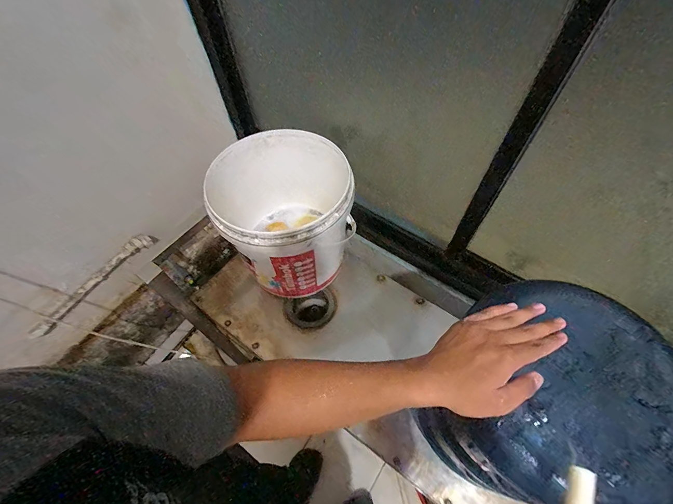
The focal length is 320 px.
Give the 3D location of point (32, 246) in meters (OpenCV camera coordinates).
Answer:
(-0.748, -0.015, 0.781)

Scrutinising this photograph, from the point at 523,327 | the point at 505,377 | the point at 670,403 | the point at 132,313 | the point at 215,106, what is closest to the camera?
the point at 505,377

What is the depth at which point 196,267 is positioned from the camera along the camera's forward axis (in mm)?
1315

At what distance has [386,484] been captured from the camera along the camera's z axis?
1218 millimetres

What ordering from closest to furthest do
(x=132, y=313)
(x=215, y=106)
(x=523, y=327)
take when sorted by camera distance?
(x=523, y=327), (x=215, y=106), (x=132, y=313)

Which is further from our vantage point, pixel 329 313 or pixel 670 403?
pixel 329 313

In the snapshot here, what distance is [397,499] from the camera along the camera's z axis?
3.907 ft

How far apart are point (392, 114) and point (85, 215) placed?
82.4 centimetres

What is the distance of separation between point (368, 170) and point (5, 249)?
90.2 centimetres

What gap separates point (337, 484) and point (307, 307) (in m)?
0.720

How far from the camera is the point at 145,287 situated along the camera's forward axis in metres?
1.124

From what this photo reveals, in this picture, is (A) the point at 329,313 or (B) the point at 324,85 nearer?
(B) the point at 324,85

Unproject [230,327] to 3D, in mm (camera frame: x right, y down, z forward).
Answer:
(-269, 193, 804)

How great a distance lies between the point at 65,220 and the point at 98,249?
0.165 m

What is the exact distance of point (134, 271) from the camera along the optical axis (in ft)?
3.471

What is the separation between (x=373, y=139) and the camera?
2.618 feet

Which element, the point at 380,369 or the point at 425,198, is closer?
the point at 380,369

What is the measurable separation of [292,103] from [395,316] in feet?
1.913

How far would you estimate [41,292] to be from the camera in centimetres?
87.9

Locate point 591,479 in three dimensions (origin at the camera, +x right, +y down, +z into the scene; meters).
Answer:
(0.218, 0.195, 0.271)

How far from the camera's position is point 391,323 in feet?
2.681

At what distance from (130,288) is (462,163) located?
3.667 ft

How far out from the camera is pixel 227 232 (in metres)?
0.606
